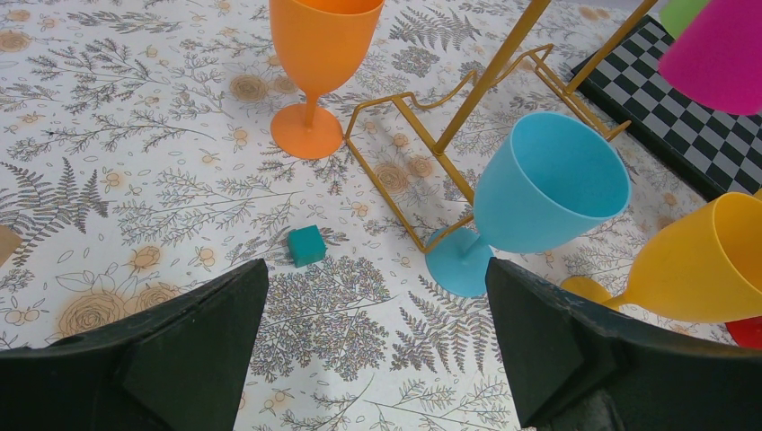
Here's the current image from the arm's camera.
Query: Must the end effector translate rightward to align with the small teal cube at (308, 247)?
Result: nope
